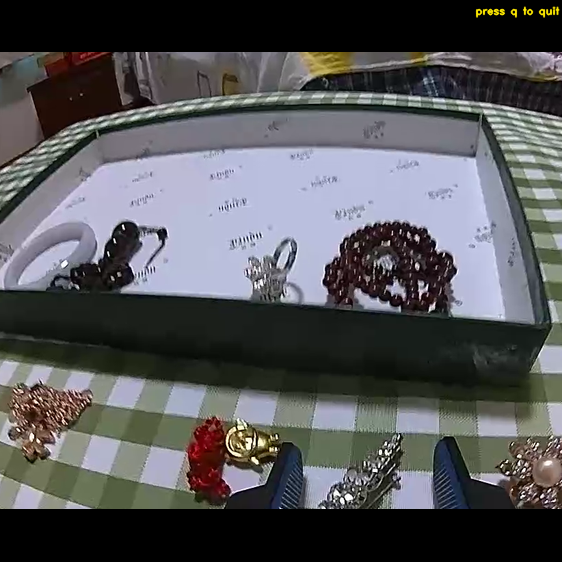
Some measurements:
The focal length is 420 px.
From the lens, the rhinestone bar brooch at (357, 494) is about 4.3 inches away.
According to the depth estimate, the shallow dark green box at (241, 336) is 5.8 inches from the camera.
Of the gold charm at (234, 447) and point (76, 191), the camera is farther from point (76, 191).
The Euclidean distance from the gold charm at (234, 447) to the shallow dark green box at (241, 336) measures 1.5 inches.
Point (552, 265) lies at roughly 7.2 inches from the camera.
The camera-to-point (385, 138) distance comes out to 11.4 inches.
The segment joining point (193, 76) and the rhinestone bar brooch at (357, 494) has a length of 39.7 inches.
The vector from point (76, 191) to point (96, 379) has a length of 8.7 inches.
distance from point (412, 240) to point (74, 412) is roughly 6.5 inches
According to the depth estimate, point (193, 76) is 36.0 inches from the camera.
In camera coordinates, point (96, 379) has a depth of 6.6 inches.
